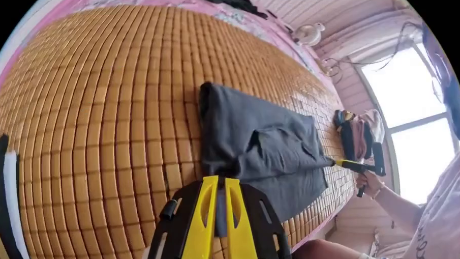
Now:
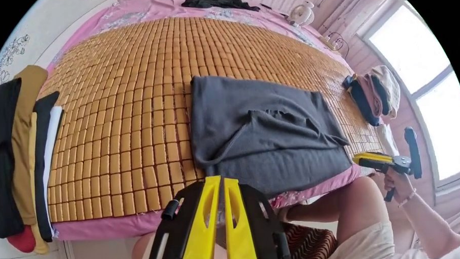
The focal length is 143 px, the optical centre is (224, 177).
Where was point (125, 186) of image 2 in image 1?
out of view
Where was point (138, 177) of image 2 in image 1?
out of view
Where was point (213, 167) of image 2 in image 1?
hidden
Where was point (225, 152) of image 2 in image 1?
hidden
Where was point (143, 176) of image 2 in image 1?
out of view
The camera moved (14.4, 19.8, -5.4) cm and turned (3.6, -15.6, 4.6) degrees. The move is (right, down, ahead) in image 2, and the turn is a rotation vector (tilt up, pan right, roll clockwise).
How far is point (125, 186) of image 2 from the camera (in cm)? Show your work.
In image 1: out of view, so can't triangulate
Estimated depth ≈ 25.4 cm
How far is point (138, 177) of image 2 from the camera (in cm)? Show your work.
In image 1: out of view, so can't triangulate
Estimated depth ≈ 26.2 cm
